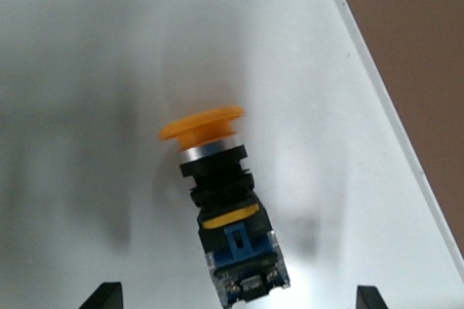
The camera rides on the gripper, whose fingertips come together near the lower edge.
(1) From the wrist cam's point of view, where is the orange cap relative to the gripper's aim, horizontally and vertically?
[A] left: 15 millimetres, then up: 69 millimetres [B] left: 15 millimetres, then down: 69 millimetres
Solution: [A] left: 15 millimetres, then up: 69 millimetres
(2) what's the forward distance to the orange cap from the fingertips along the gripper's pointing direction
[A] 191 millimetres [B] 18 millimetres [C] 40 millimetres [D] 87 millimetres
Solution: [B] 18 millimetres
